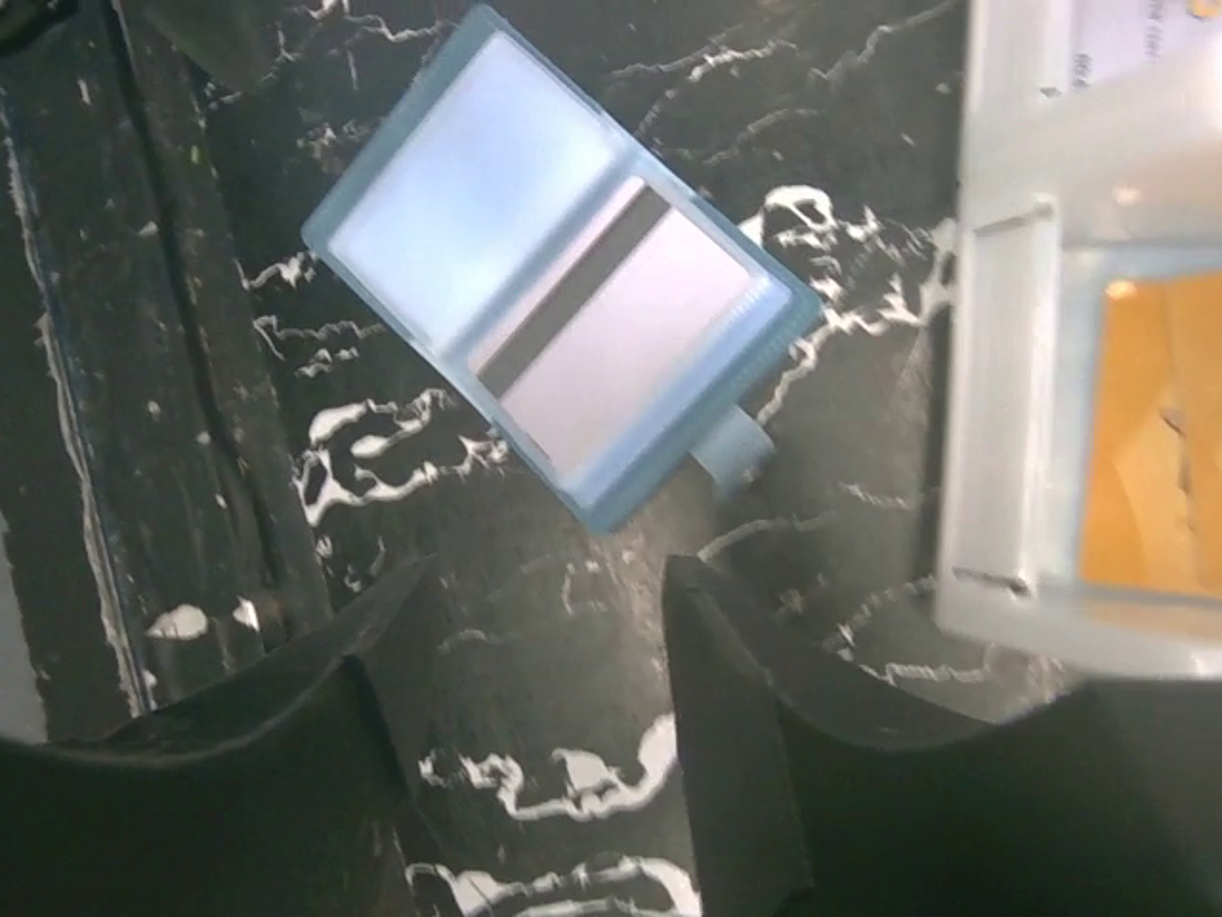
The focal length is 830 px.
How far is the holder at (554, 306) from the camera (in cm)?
28.6
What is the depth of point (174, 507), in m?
0.343
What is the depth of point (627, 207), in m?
0.270
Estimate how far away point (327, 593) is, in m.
0.315
